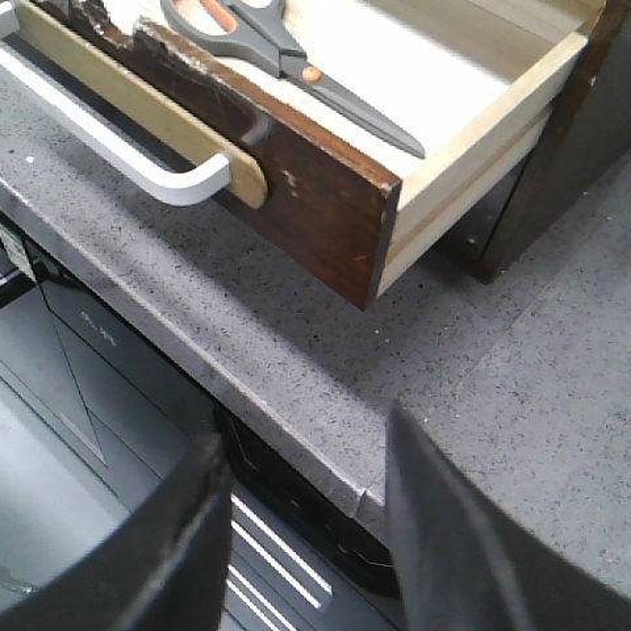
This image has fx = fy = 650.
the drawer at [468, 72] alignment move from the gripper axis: right by 3.5 in; up by 2.4 in
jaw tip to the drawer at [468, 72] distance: 12.3 in
